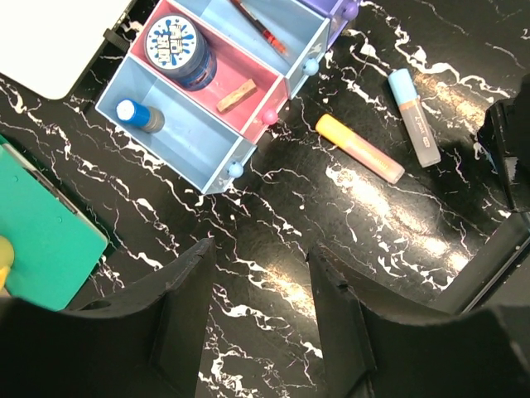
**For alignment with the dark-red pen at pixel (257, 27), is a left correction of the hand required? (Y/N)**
Y

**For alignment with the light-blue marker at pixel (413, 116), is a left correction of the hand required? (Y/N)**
N

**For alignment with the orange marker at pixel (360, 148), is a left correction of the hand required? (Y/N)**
N

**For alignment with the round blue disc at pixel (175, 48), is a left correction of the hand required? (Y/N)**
Y

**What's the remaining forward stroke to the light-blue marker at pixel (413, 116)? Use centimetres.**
23.9 cm

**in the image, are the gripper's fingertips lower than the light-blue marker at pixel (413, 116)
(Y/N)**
Y

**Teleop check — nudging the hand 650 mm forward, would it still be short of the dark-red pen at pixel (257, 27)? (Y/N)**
N

